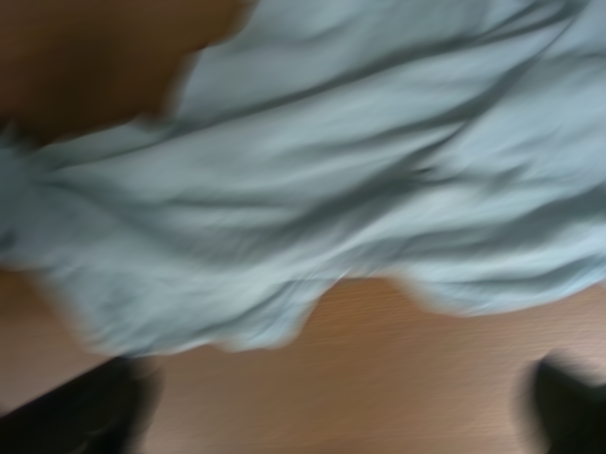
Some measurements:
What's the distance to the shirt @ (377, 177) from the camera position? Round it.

The estimated depth of the shirt @ (377, 177) from the camera is 29 cm.

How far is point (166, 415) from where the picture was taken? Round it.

The distance between the camera and point (166, 415) comes out to 34 cm.

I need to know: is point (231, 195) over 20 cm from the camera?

yes

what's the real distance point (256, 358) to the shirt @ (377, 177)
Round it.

Between point (256, 358) and the shirt @ (377, 177), the distance is 17 cm.

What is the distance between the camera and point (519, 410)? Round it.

From the look of it, point (519, 410) is 27 cm from the camera.

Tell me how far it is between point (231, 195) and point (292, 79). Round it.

The real-world distance between point (231, 195) and point (292, 79) is approximately 10 cm.

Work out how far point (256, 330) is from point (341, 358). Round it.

The vector from point (256, 330) to point (341, 358) has a length of 7 cm.

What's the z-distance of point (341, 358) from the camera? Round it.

The camera sees point (341, 358) at a depth of 30 cm.

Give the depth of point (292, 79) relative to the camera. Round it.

Measured from the camera, point (292, 79) is 31 cm away.

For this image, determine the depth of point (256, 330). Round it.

The range from the camera to point (256, 330) is 32 cm.

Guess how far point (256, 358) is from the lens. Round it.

The range from the camera to point (256, 358) is 32 cm.

